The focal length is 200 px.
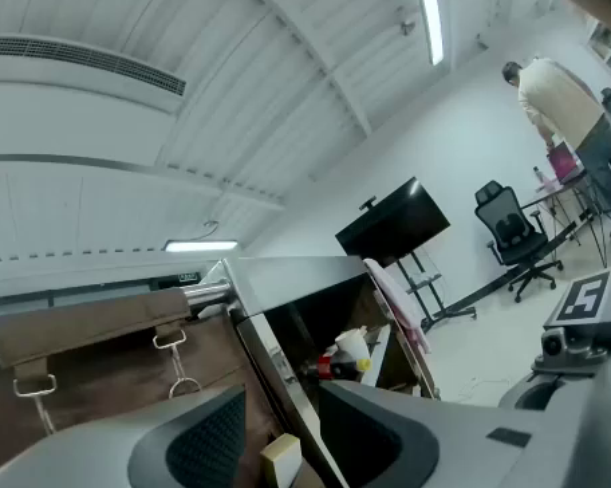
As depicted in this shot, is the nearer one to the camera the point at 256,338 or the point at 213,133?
the point at 256,338

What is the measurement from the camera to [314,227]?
3417 millimetres

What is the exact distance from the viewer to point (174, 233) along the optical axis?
2.732 metres

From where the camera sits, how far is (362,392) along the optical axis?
7.1 centimetres

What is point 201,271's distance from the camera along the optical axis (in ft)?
12.286

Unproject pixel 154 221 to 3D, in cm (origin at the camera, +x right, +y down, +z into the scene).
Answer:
(-197.7, -36.5, 229.5)

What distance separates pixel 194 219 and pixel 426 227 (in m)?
3.133

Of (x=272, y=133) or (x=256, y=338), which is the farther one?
(x=272, y=133)

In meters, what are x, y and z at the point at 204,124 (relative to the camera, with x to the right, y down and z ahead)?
(-0.973, -1.249, 1.800)

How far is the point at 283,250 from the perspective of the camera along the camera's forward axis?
12.049 ft

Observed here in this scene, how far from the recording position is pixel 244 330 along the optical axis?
0.203 metres

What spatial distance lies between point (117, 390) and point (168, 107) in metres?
1.821

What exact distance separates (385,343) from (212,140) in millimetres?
2416

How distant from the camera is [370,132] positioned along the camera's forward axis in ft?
10.236

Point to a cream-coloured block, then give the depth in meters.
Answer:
[280, 461], 0.115 meters

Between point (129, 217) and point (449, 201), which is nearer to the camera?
point (129, 217)

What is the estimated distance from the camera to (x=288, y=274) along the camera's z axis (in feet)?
1.058

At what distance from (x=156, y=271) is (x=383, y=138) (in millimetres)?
4295
